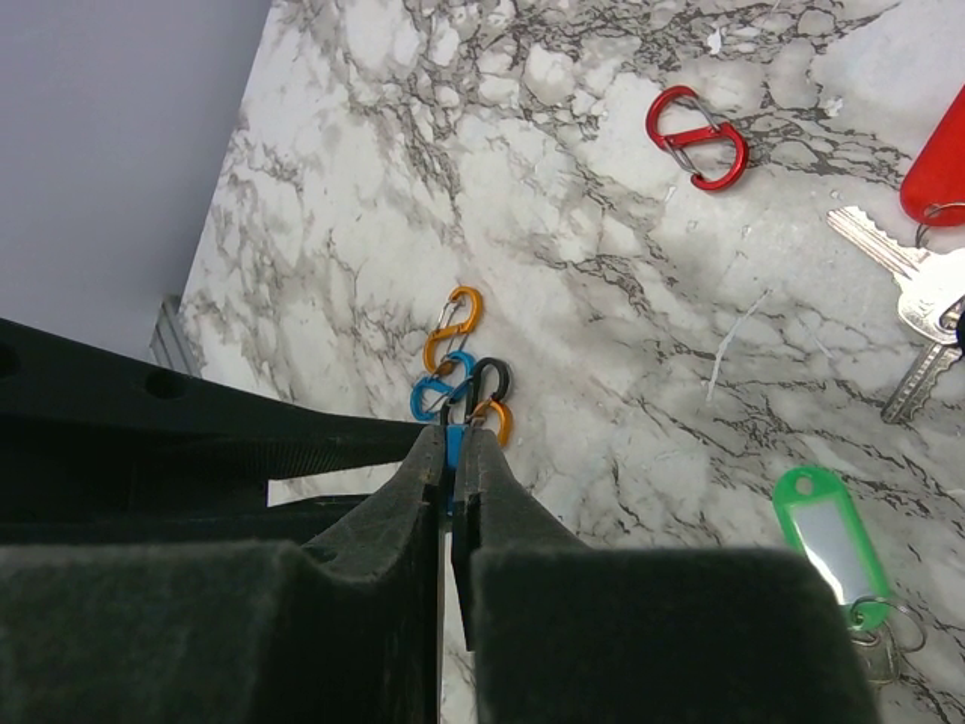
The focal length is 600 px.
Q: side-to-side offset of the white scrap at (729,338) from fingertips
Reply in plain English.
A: 93 mm right, more or less.
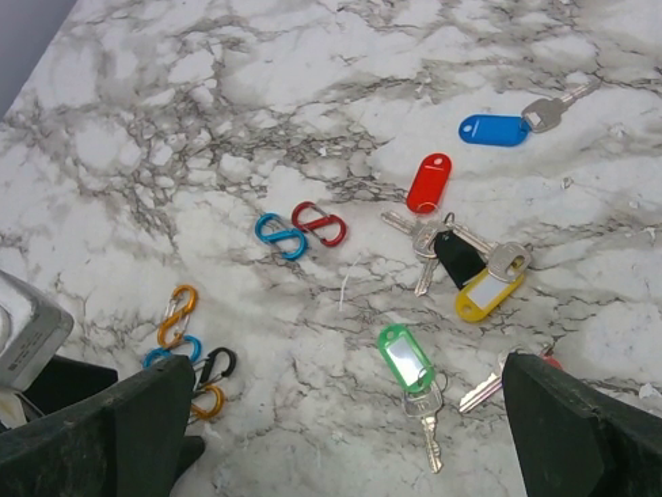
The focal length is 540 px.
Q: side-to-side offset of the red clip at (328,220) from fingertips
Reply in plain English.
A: 21 mm left, more or less.
